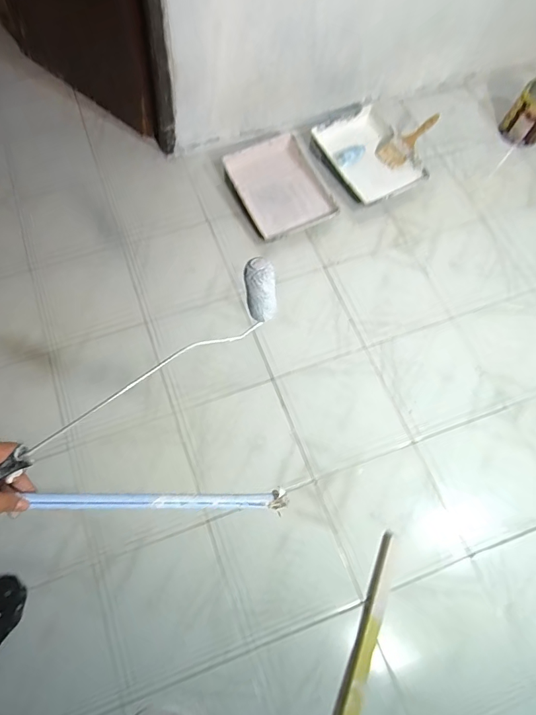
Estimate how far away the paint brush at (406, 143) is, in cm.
150.4
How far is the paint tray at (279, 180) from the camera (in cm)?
144.0
